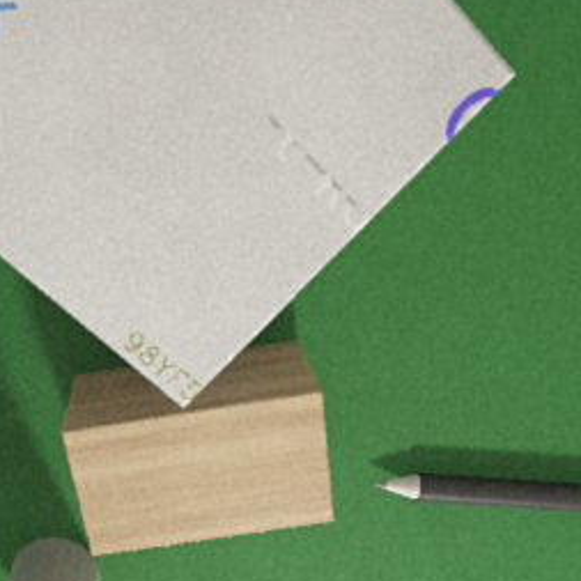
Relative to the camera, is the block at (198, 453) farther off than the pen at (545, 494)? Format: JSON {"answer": false}
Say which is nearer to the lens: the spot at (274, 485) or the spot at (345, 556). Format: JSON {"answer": "spot at (274, 485)"}
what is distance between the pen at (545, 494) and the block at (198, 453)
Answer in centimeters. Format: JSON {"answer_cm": 10.1}
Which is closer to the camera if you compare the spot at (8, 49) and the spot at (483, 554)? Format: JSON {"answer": "spot at (8, 49)"}
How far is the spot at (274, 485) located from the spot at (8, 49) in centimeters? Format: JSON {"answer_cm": 10.4}
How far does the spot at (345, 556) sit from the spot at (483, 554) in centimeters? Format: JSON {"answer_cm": 3.9}
